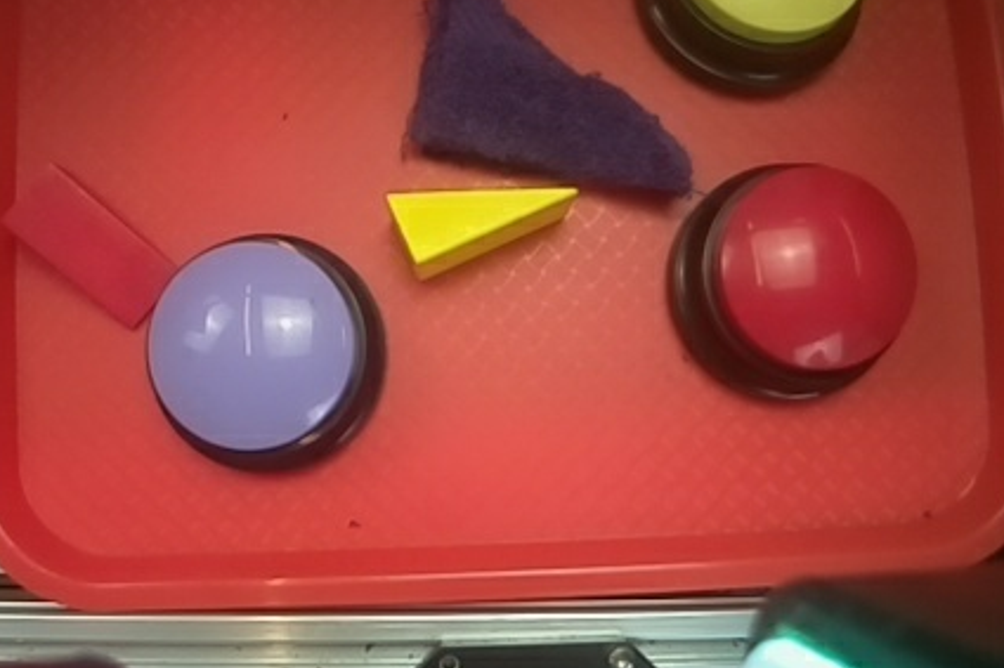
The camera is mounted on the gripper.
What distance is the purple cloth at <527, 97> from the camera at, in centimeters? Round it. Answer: 28
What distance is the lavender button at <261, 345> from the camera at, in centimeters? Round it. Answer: 26
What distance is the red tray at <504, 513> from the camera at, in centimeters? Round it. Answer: 29
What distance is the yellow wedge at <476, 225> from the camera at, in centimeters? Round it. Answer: 26
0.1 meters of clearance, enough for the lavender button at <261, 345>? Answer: yes
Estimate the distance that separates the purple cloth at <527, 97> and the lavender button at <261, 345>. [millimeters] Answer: 131
